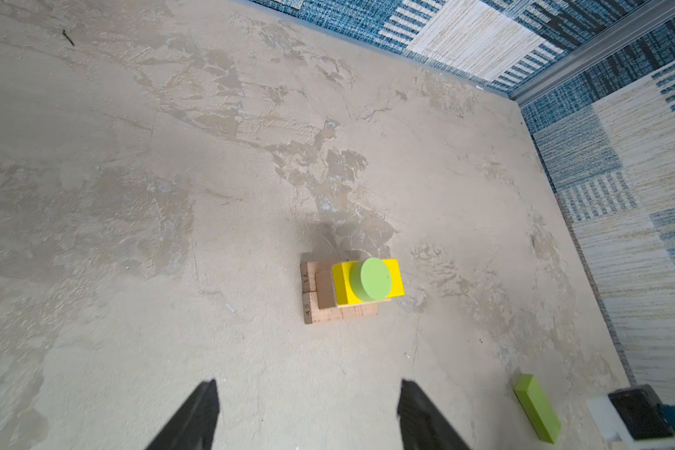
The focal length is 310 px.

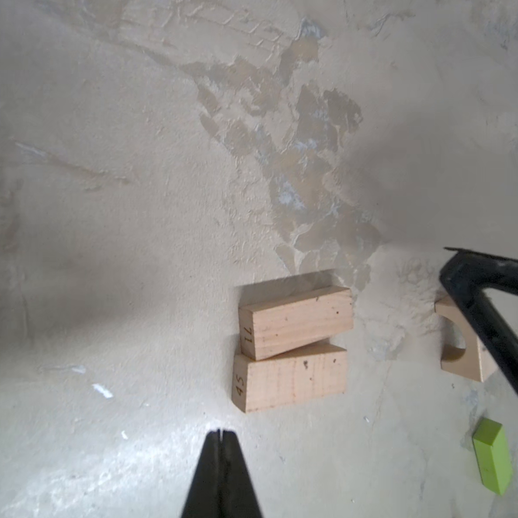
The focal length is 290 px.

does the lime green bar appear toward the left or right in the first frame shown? Right
